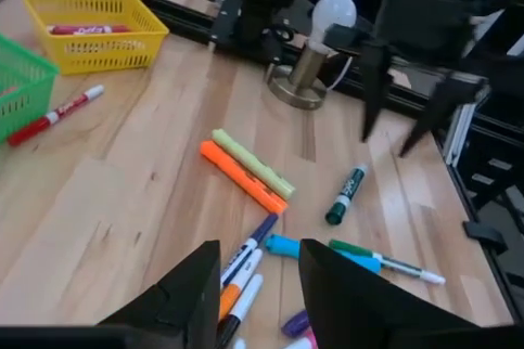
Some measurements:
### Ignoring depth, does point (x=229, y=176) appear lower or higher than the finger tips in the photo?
Higher.

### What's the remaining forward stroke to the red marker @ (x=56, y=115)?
28.4 cm.

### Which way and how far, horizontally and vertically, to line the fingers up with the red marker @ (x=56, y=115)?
19.8 cm to the left; 0.9 cm up.

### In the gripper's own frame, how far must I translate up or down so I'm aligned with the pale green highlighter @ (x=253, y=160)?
4.4 cm down.

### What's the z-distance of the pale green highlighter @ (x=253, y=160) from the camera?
40.3 cm.

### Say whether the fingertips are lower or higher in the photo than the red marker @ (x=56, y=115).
Lower.

